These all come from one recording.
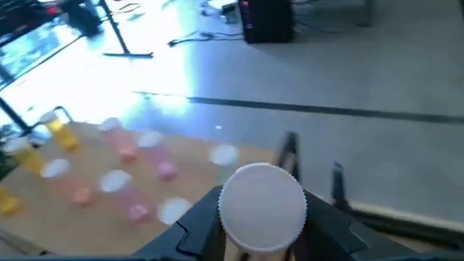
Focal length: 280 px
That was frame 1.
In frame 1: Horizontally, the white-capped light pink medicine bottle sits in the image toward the left.
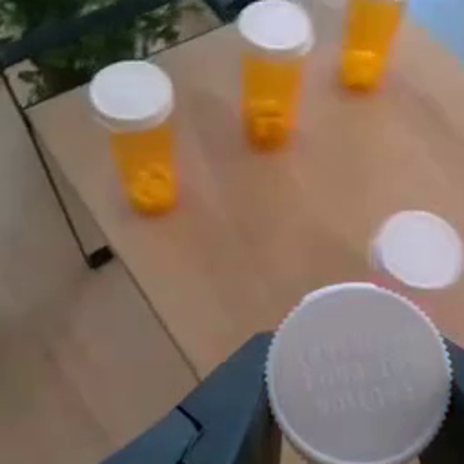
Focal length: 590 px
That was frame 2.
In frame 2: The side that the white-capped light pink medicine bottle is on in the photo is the right.
